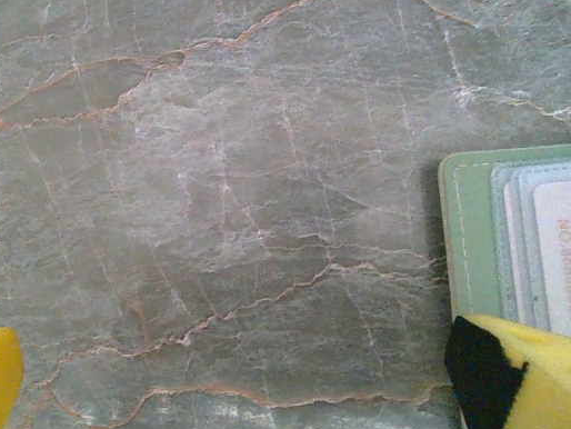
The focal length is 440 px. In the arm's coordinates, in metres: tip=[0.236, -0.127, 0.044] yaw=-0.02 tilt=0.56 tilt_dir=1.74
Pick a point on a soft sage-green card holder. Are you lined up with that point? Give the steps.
Soft sage-green card holder: pixel (463, 172)
Spot straight below the gripper: (248, 305)
Offset right in the picture ≈ 0.061 m
Offset up in the picture ≈ 0.037 m
Picture right, in the arm's axes = (cos(yaw), sin(yaw)) = (cos(-0.02), sin(-0.02)) = (1.000, -0.020)
Picture up, in the arm's axes = (-sin(yaw), cos(yaw)) = (0.020, 1.000)
Move = offset right × picture right + offset up × picture up = 0.061 × (1.000, -0.020) + 0.037 × (0.020, 1.000) = (0.062, 0.036) m
New position = tip + move = (0.236, -0.127) + (0.062, 0.036) = (0.298, -0.091) m
Length of the move = √(0.062² + 0.036²) = 0.072 m
Lined up (within 0.02 m)? 0.072 ≥ 0.02, so no
